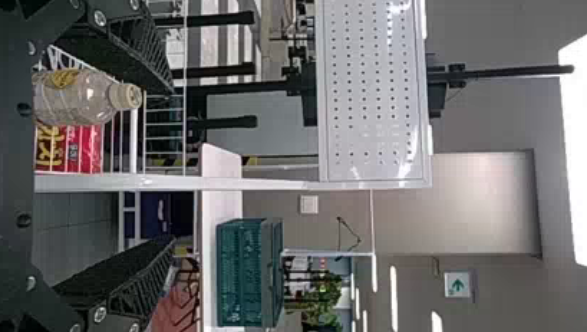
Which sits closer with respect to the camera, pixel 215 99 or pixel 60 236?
pixel 60 236

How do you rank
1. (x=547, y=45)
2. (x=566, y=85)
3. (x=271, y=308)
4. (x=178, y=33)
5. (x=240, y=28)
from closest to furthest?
(x=271, y=308)
(x=566, y=85)
(x=547, y=45)
(x=178, y=33)
(x=240, y=28)

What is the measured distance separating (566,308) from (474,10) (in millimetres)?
2428

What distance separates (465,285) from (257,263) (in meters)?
2.44

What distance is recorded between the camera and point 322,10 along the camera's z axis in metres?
0.56

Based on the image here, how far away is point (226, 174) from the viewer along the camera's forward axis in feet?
5.00

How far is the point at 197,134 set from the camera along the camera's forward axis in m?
2.36

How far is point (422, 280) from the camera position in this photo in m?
3.77

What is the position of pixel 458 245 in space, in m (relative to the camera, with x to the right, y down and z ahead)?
(1.105, 0.529, 2.075)

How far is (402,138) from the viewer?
539 mm

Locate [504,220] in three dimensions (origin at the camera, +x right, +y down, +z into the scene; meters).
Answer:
(1.403, 0.363, 2.054)

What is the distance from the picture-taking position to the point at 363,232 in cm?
211.9

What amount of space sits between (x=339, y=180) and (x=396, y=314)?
16.078 ft

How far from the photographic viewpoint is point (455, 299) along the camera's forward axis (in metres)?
3.00

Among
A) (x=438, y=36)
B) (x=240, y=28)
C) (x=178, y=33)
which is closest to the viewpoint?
(x=178, y=33)

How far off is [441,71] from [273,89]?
811 mm

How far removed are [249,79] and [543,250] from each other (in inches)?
184.91

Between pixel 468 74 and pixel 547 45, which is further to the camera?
pixel 547 45

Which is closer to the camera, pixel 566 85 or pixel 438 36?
pixel 566 85

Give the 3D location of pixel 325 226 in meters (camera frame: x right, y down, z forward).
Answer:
(0.219, 0.418, 2.170)

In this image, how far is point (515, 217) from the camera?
6.718 ft

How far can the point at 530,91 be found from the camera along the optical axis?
83.66 inches

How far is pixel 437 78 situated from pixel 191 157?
171.9cm
